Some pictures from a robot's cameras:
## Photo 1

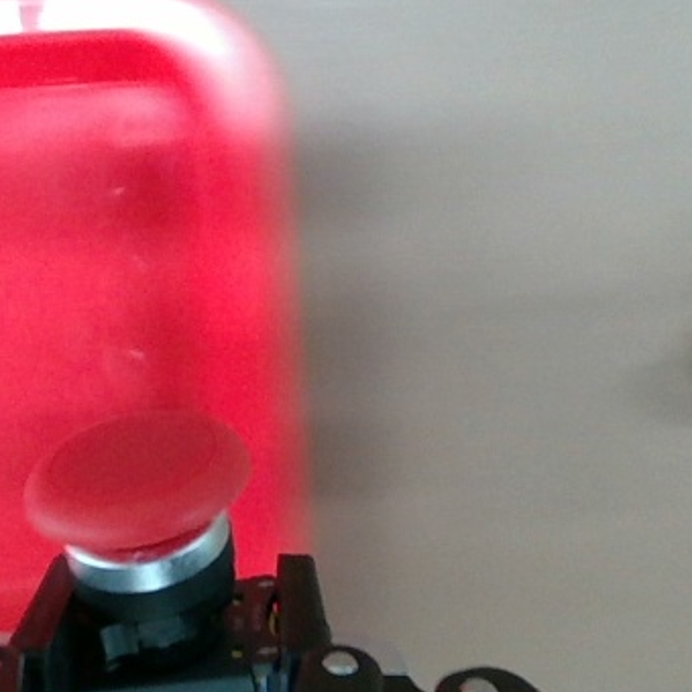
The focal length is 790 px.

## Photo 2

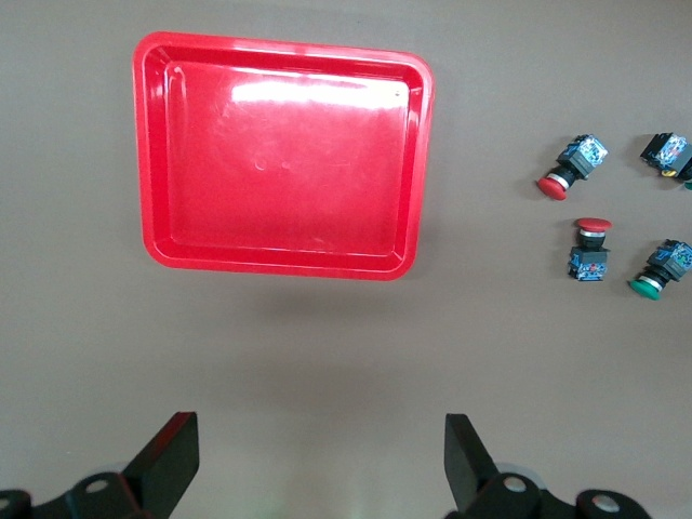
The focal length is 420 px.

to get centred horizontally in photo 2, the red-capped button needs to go left.
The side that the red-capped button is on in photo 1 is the left.
